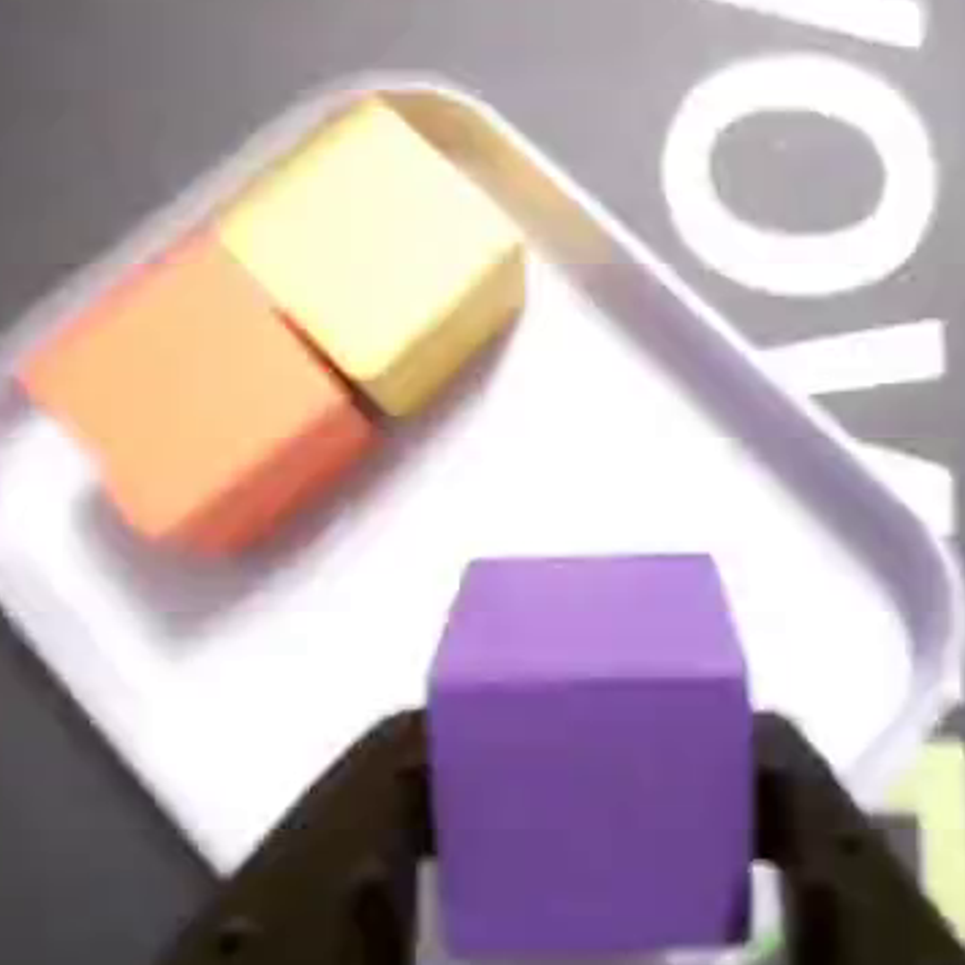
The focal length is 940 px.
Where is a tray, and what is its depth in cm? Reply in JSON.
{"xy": [621, 425], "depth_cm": 11.2}
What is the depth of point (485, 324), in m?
0.107
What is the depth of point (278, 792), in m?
0.098
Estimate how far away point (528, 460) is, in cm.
11.0
